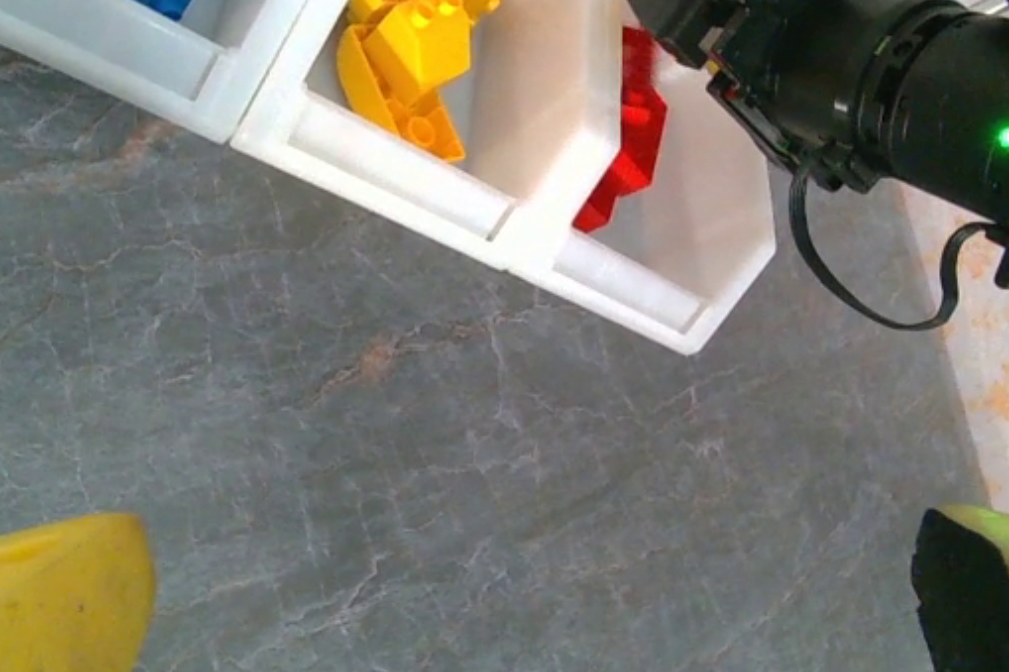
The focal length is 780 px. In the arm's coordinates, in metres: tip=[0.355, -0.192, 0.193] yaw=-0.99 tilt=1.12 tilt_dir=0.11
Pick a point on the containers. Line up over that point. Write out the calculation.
Containers: pixel (468, 211)
Where the gripper would land: (88, 612)
Offset right in the picture ≈ 0.090 m
Offset up in the picture ≈ 0.142 m
Picture right, in the arm's axes = (cos(yaw), sin(yaw)) = (cos(-0.99), sin(-0.99)) = (0.549, -0.836)
Picture up, in the arm's axes = (-sin(yaw), cos(yaw)) = (0.836, 0.549)
Move = offset right * picture right + offset up * picture up = 0.090 * (0.549, -0.836) + 0.142 * (0.836, 0.549) = (0.168, 0.003) m
New position = tip + move = (0.355, -0.192) + (0.168, 0.003) = (0.523, -0.189) m
Length of the move = sqrt(0.168^2 + 0.003^2) = 0.168 m
Lined up to begin with (within 0.02 m)? 0.168 >= 0.02, so no
